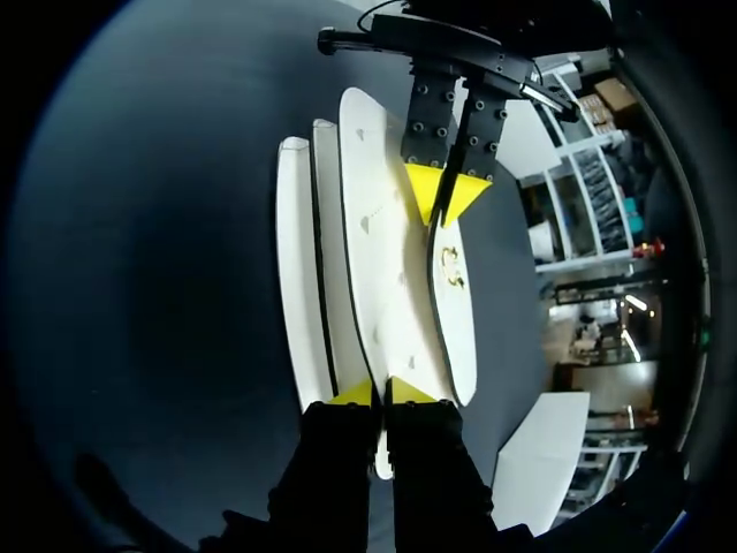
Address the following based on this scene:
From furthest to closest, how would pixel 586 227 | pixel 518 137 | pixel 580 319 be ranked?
pixel 580 319, pixel 586 227, pixel 518 137

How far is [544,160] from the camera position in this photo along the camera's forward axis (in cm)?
43.3

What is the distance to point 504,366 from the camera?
1.098 feet

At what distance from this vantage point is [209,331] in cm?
10.8

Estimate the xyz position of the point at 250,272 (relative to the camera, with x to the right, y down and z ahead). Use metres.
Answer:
(-0.076, -0.008, 0.128)

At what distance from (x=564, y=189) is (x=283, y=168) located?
3170mm

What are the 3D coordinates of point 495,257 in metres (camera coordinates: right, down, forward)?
(0.178, -0.045, 0.349)

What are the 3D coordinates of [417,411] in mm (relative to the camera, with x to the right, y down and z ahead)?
(13, 46, 81)

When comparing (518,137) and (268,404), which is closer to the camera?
(268,404)

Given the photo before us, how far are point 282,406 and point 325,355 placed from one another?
0.141 ft

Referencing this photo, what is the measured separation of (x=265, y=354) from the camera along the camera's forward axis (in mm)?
127

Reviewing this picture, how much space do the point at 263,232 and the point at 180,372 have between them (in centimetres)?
9.7

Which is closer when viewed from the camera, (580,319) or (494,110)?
(494,110)

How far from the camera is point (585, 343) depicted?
8.406 ft

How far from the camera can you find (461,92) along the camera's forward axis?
33.0 cm

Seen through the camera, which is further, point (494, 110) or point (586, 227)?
point (586, 227)

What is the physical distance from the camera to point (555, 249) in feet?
6.609

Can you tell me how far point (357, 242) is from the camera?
10.4 cm

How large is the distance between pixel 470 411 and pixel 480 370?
0.055m

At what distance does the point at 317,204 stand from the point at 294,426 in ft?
0.468

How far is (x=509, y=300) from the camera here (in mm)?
369

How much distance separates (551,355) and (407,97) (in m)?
3.987

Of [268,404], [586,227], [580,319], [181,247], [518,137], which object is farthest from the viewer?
[580,319]
